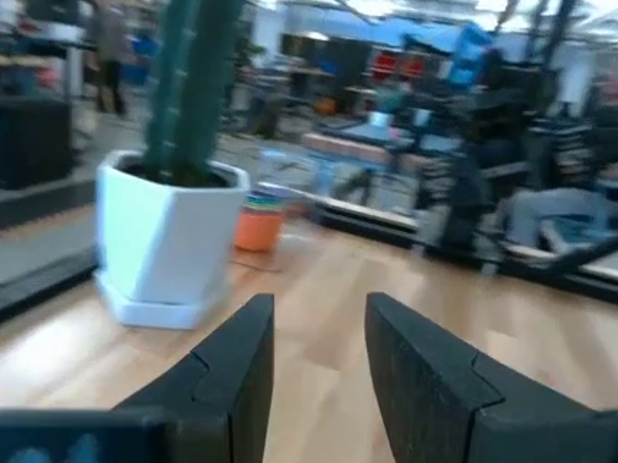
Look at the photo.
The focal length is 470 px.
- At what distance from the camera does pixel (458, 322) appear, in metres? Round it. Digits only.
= 0.55
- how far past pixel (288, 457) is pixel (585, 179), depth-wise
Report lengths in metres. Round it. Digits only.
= 0.21
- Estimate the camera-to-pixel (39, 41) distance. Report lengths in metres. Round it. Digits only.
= 3.76
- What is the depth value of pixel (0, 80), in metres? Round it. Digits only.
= 3.52
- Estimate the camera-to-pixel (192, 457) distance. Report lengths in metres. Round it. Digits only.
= 0.04
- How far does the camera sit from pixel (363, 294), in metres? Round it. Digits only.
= 0.57
